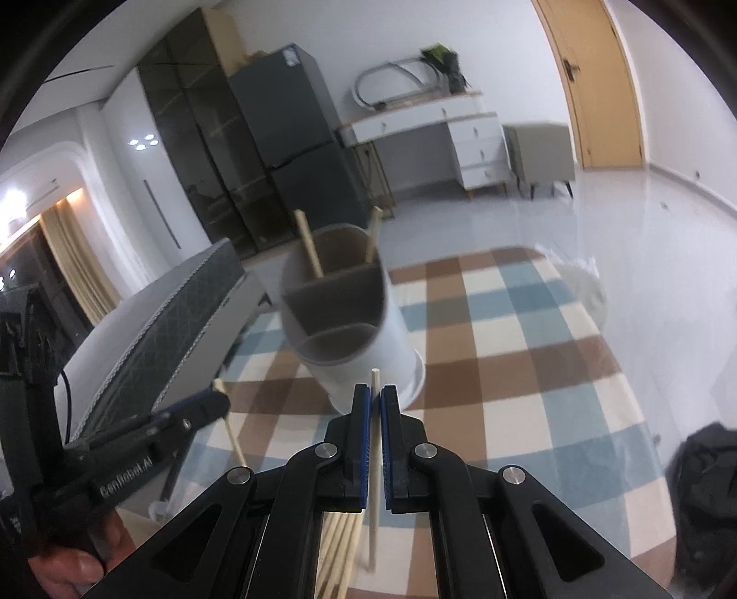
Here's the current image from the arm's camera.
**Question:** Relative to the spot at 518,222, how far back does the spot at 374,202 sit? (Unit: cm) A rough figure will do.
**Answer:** 83 cm

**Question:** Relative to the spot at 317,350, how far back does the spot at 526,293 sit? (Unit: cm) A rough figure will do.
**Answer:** 11 cm

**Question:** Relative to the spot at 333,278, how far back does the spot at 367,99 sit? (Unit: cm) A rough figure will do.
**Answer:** 136 cm

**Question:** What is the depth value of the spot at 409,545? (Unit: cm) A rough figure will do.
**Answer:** 18 cm

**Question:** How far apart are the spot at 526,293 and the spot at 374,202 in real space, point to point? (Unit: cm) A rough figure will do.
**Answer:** 198 cm

